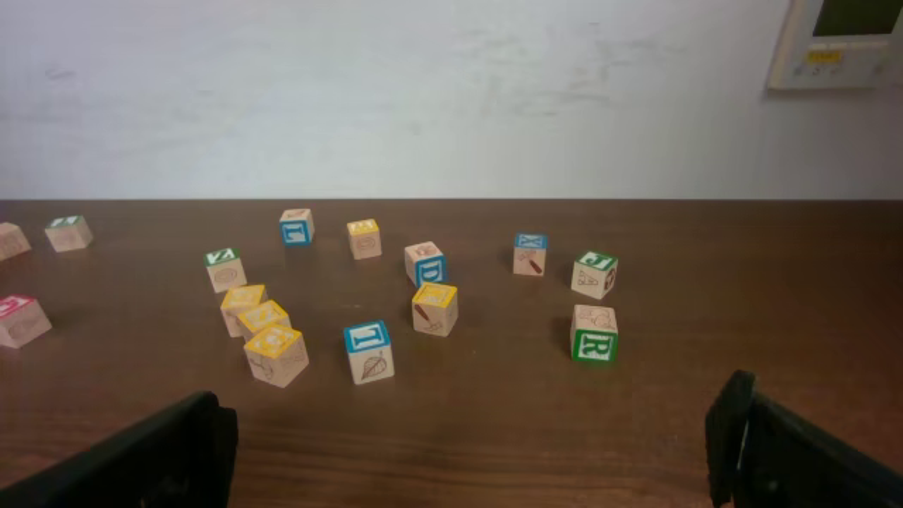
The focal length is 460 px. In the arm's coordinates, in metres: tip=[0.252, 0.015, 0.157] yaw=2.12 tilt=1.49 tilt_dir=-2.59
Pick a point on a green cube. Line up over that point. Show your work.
Green cube: at (593, 335)
Spot straight below the gripper: below the picture
Error right in the picture: about 0.100 m
Error up in the picture: about 0.200 m
Picture right, in the arm's axes = (cos(yaw), sin(yaw)) = (cos(2.12), sin(2.12)) = (-0.522, 0.853)
Picture up, in the arm's axes = (-sin(yaw), cos(yaw)) = (-0.853, -0.522)
Move = error right * picture right + error up * picture up = 0.100 * (-0.522, 0.853) + 0.200 * (-0.853, -0.522) = (-0.223, -0.019) m
Goal = tip + move = (0.252, 0.015) + (-0.223, -0.019) = (0.029, -0.004) m
Length of the move = sqrt((-0.223)^2 + (-0.019)^2) = 0.224 m
Already lined up (within 0.02 m)? 0.224 >= 0.02, so no
